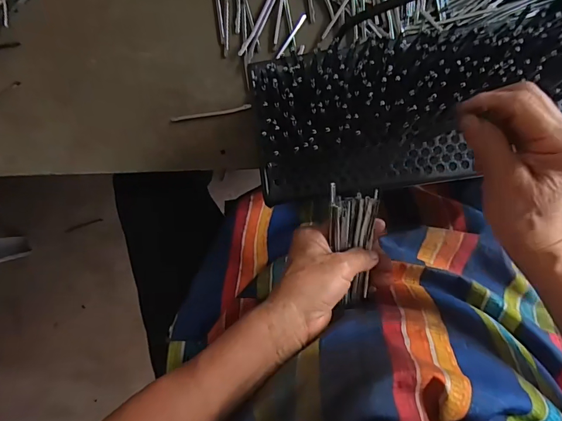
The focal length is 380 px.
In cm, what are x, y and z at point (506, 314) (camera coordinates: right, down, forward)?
(22.8, 10.5, 38.7)

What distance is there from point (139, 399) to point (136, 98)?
0.342 meters

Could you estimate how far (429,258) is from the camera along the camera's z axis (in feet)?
1.413

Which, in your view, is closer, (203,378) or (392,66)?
(203,378)

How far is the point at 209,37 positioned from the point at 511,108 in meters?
0.356

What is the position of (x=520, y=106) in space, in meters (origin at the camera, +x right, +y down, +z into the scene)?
(0.162, -0.071, 0.258)

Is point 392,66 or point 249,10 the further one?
point 249,10

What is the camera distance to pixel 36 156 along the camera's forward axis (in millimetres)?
470

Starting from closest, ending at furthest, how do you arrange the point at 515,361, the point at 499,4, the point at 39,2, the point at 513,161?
the point at 513,161, the point at 515,361, the point at 499,4, the point at 39,2

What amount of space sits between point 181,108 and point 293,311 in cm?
30.1

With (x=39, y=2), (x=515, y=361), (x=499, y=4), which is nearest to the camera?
(x=515, y=361)

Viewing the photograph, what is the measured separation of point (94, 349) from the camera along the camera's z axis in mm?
1047

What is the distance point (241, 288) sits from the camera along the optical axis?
0.454m

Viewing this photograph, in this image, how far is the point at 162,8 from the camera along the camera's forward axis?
0.480 metres

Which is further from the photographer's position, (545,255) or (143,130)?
(143,130)

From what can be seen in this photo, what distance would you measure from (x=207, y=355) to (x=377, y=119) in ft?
0.796

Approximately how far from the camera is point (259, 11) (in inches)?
18.43

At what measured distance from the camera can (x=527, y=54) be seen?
32.5cm

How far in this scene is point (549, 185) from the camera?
0.843ft

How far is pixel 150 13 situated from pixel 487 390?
0.530 metres

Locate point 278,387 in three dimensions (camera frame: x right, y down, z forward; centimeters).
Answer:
(-0.1, 12.7, 27.4)

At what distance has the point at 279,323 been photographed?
0.970ft

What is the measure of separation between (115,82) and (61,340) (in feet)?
2.720
